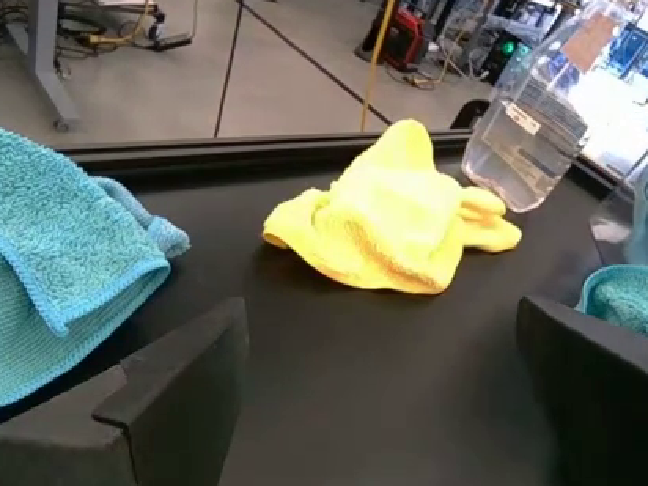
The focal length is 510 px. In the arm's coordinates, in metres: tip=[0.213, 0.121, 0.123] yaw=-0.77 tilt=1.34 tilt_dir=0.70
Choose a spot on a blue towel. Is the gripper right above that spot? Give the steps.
Blue towel: at (0, 254)
Spot straight below the gripper: below the picture
Error right in the picture ≈ -0.116 m
Error up in the picture ≈ 0.085 m
Picture right, in the arm's axes = (cos(yaw), sin(yaw)) = (cos(-0.77), sin(-0.77)) = (0.718, -0.696)
Picture up, in the arm's axes = (-sin(yaw), cos(yaw)) = (0.696, 0.718)
Move = error right × picture right + error up × picture up = -0.116 × (0.718, -0.696) + 0.085 × (0.696, 0.718) = (-0.024, 0.142) m
Target = tip + move = (0.213, 0.121) + (-0.024, 0.142) = (0.189, 0.263) m
Length of the move = √((-0.024)² + 0.142²) = 0.144 m
Lined up (within 0.02 m)? 0.144 ≥ 0.02, so no
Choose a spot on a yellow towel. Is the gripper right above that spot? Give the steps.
Yellow towel: at (381, 231)
Spot straight below the gripper: below the picture
Error right in the picture ≈ 0.061 m
Error up in the picture ≈ 0.198 m
Picture right, in the arm's axes = (cos(yaw), sin(yaw)) = (cos(-0.77), sin(-0.77)) = (0.718, -0.696)
Picture up, in the arm's axes = (-sin(yaw), cos(yaw)) = (0.696, 0.718)
Move = error right × picture right + error up × picture up = 0.061 × (0.718, -0.696) + 0.198 × (0.696, 0.718) = (0.182, 0.100) m
Target = tip + move = (0.213, 0.121) + (0.182, 0.100) = (0.395, 0.221) m
Length of the move = √(0.182² + 0.100²) = 0.208 m
Lined up (within 0.02 m)? 0.208 ≥ 0.02, so no
